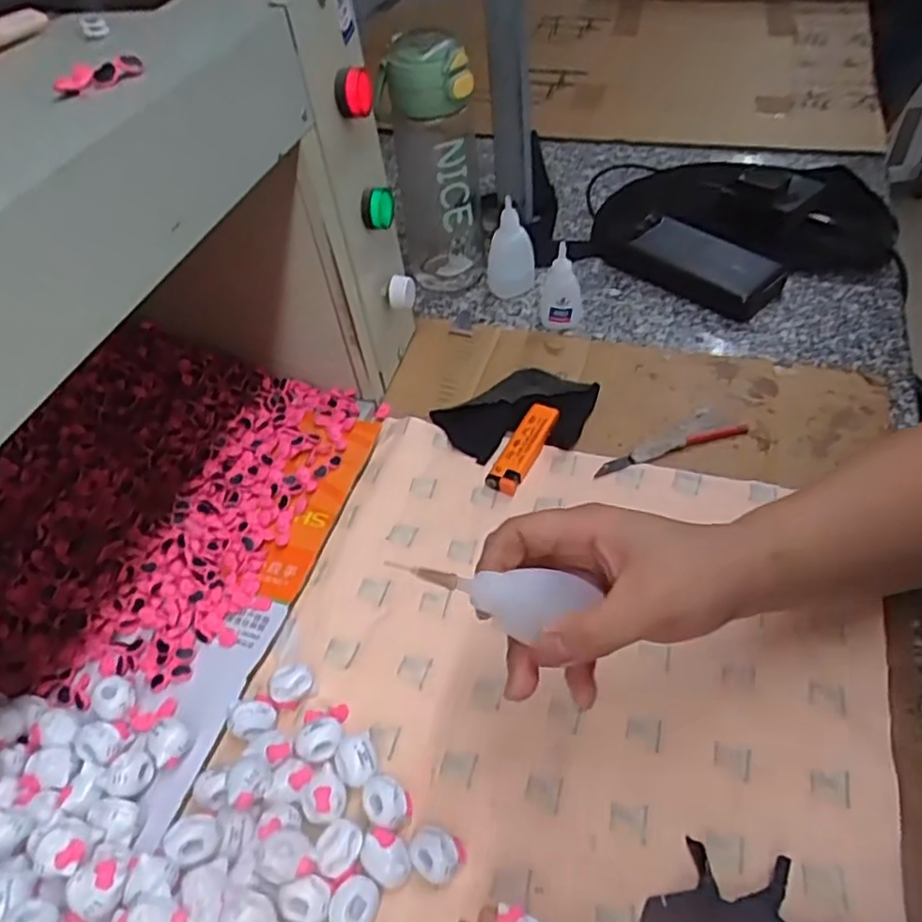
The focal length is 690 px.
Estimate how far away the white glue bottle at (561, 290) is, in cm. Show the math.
Endpoints: (560, 241), (565, 330)
Actual size ≈ 7.7 cm
Size in pixels = √((565 − 560)² + (330 − 241)²) = 89 px
Distance from the camera = focal length × actual size / size in pixels = 690 × 7.7 / 89 = 59.7 cm
